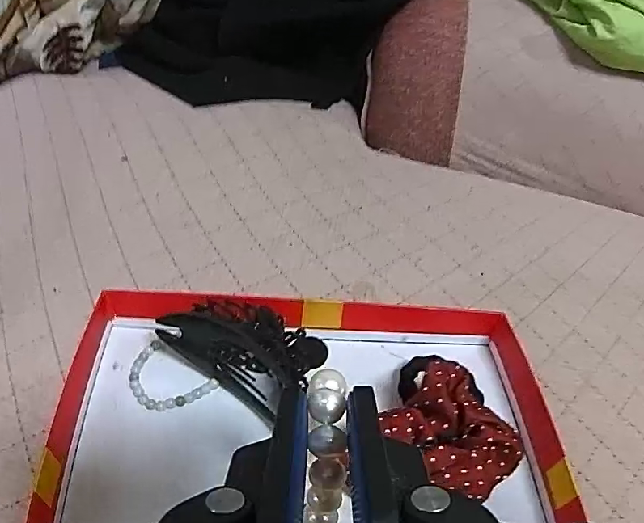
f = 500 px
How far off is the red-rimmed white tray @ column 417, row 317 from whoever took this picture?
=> 31.2 cm, roughly.
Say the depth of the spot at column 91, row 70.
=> About 59.2 cm.
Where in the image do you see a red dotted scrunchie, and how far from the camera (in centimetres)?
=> column 454, row 428, 23.5 cm
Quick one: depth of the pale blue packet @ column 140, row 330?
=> I can't find the pale blue packet in this picture.
